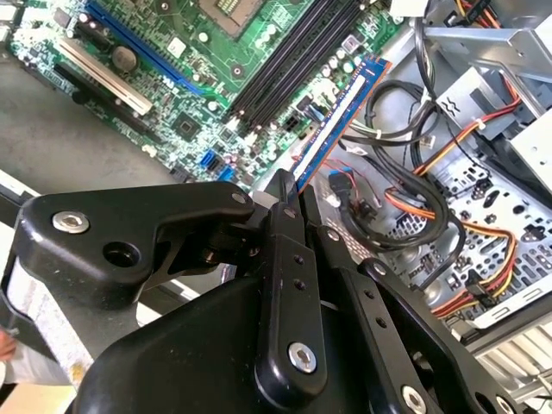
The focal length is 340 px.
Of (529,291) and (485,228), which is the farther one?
(485,228)

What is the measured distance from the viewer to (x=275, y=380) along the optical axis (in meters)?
0.059

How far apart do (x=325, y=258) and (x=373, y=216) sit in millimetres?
237

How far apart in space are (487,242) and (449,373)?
8.94 inches

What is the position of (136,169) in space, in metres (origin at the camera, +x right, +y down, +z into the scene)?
(-0.127, -0.034, 0.313)

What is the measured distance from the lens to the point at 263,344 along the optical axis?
0.216ft

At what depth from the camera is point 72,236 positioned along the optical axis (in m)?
0.068

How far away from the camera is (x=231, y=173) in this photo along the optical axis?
338 millimetres

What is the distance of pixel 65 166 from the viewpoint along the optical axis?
256mm

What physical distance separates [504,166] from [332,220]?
14.8cm

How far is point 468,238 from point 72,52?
0.368 metres

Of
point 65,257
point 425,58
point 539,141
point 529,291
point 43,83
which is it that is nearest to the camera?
point 65,257

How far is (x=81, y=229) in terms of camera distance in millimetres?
71

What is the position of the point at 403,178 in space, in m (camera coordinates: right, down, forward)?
(0.109, -0.023, 0.288)

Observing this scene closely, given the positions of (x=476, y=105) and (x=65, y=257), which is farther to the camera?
(x=476, y=105)

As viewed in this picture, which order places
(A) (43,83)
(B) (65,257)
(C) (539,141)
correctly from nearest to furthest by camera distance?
(B) (65,257), (C) (539,141), (A) (43,83)

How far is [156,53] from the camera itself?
11.37 inches

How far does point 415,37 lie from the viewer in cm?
25.7

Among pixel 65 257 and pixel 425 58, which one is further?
pixel 425 58

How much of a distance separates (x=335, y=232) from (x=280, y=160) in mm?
222

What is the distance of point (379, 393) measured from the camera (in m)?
0.066

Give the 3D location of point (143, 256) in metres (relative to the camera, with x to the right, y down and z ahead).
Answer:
(-0.028, 0.011, 0.073)

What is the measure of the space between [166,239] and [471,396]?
8.1cm
